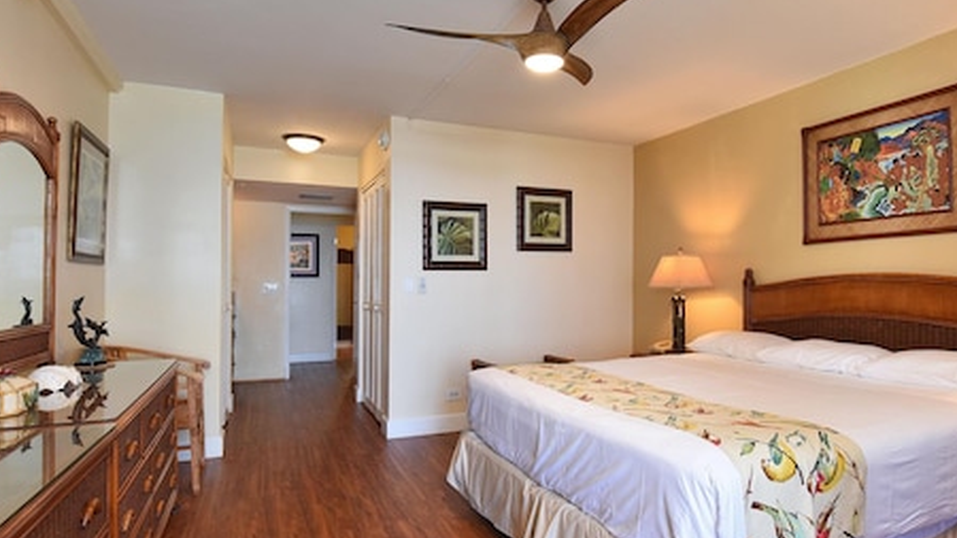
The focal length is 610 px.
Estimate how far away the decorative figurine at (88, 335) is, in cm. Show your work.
Edges: (82, 296), (94, 366)
True size ≈ 33.2 cm
Size in pixels = sqrt((94 - 82)^2 + (366 - 296)^2) = 71 px
Distance from the camera = focal length * true size / size in pixels = 610 * 33.2 / 71 = 285.2 cm
